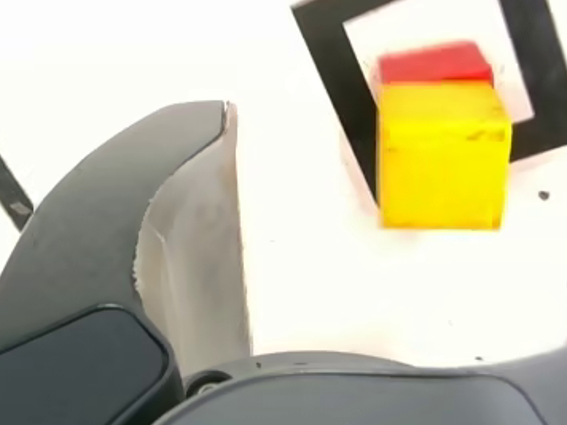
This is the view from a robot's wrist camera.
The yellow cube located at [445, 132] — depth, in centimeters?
It's roughly 19.8 cm from the lens.
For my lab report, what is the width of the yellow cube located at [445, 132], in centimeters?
Roughly 4.1 cm.
